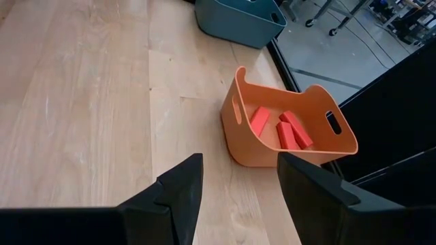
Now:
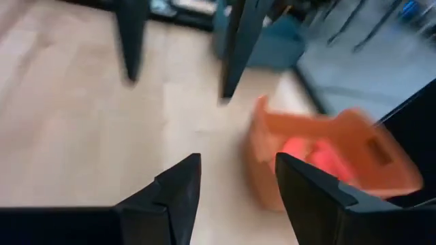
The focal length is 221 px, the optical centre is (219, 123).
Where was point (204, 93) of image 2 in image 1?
[187, 62]
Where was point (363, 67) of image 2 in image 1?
[334, 52]
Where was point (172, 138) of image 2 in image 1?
[157, 101]
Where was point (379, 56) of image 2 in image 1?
[349, 43]
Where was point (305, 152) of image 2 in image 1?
[274, 122]
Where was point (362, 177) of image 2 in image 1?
[318, 144]
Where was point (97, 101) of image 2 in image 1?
[83, 61]
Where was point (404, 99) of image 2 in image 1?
[365, 85]
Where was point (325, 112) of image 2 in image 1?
[293, 89]
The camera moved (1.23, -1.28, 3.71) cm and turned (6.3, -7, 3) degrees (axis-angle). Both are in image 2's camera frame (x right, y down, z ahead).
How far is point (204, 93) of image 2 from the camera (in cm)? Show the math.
Same point in image 1: (187, 62)
Lens distortion: small
With the camera's turn undone = (187, 62) rotated by (-6.3, 7, -3) degrees = (212, 89)
Shift in x = 212 - 204 = 8 px, too small to triangulate
Depth ≈ 38.4 cm
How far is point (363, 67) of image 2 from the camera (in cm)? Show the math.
Same point in image 1: (334, 52)
Lens distortion: small
With the camera's turn undone = (334, 52) rotated by (-6.3, 7, -3) degrees = (363, 67)
Shift in x = 363 - 363 = 0 px, too small to triangulate
Depth ≈ 306.3 cm
